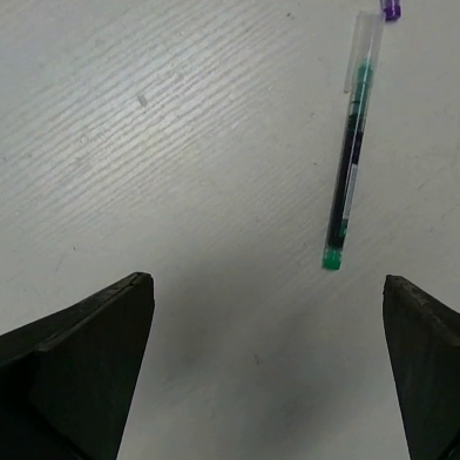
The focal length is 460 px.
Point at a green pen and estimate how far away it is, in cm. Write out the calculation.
Position in the image: (367, 34)
Edges: (326, 267), (371, 13)
Size in the image = sqrt((371 - 326)^2 + (267 - 13)^2) = 258 px
True size: about 14.2 cm
Depth = focal length * true size / size in the image = 460 * 14.2 / 258 = 25.3 cm
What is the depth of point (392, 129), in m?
0.261
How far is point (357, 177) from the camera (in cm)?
25.9
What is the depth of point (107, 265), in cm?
23.8
